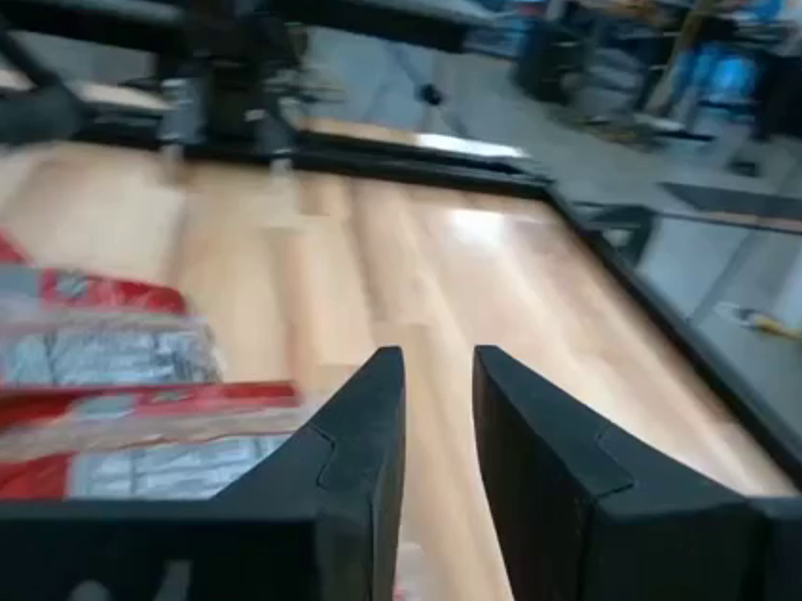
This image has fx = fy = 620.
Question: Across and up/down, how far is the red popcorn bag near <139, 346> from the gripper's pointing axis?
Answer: left 6 inches and down 4 inches

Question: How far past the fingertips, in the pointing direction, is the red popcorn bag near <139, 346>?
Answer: about 8 inches

